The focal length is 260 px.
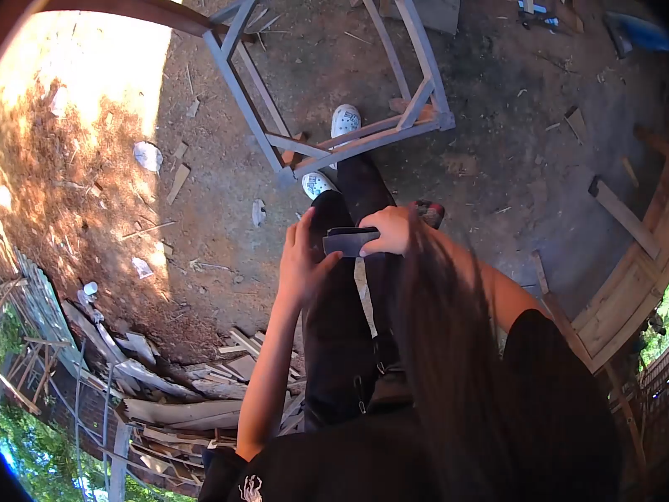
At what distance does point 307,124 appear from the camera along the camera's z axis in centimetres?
83.3

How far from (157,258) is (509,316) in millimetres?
1443

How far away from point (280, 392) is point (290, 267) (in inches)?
6.94

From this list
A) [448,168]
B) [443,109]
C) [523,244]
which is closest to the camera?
[443,109]

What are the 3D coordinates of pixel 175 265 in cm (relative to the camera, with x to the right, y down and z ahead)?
(-83.0, 7.3, 115.7)

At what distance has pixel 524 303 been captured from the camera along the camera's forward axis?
24.3 cm

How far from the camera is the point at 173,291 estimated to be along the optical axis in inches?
50.07

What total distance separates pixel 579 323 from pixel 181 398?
11.506 feet

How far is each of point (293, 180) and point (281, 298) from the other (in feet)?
0.862

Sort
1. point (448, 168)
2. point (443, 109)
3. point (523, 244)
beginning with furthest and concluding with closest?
1. point (523, 244)
2. point (448, 168)
3. point (443, 109)

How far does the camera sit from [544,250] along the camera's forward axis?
126.7 cm

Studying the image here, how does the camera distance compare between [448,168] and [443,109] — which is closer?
[443,109]

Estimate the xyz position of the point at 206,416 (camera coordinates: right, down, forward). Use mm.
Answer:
(-1111, 1401, 1655)

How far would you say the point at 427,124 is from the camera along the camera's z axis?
465mm

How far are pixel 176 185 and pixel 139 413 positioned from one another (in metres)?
1.976

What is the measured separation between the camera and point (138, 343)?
4.684ft

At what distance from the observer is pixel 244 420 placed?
27.2cm

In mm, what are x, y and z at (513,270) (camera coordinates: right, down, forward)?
(1136, 121, 1347)

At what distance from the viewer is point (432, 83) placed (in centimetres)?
40.5

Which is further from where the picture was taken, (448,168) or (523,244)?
(523,244)

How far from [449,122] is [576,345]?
1.659 metres

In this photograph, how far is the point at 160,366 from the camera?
1729mm
